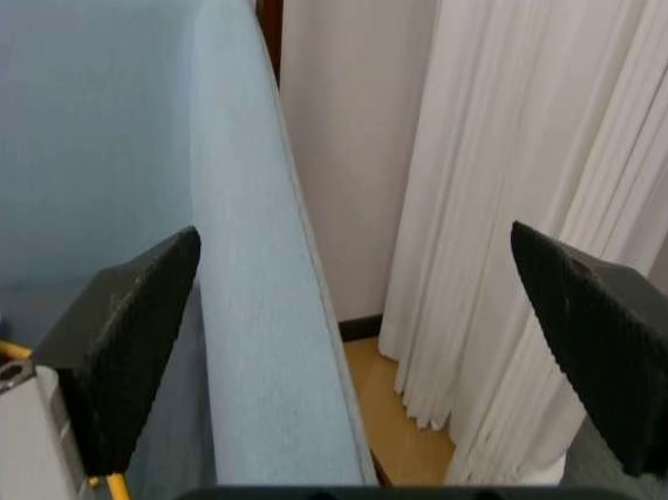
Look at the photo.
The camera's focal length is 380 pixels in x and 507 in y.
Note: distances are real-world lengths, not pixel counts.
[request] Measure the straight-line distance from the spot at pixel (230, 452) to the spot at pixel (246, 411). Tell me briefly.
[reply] The distance is about 2.7 cm.
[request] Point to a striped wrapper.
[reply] I can't spot any striped wrapper.
